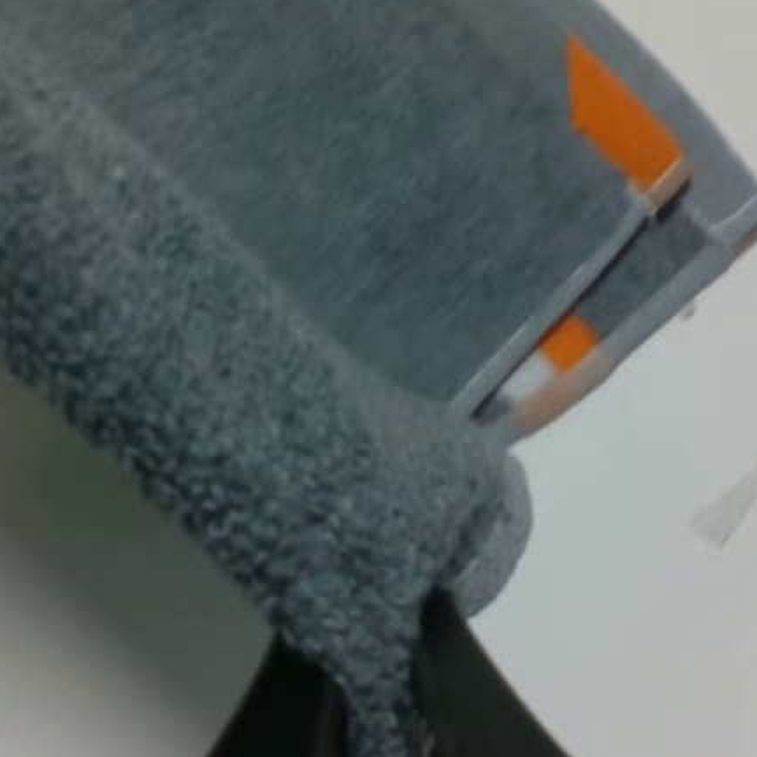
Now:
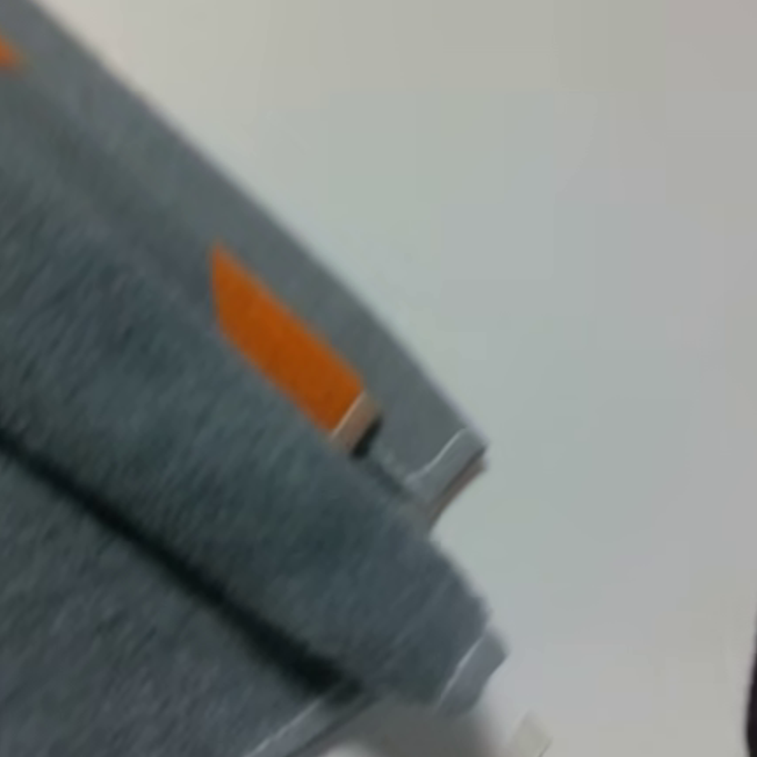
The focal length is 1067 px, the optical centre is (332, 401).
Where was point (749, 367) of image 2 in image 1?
out of view
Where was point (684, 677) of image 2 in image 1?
out of view
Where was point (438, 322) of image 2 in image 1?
[739, 113]
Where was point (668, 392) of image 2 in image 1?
out of view
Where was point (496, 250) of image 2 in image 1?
out of view
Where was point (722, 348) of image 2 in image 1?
out of view
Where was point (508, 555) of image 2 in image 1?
out of view
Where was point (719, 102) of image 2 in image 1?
out of view
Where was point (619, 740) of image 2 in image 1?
out of view
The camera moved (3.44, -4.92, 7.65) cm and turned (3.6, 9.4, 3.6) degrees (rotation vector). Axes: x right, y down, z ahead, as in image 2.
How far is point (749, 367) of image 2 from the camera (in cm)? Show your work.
Match in image 1: out of view, so can't triangulate
Depth by eye: about 27.0 cm
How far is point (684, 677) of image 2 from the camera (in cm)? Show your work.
Match in image 1: out of view, so can't triangulate
Depth by eye: about 24.5 cm
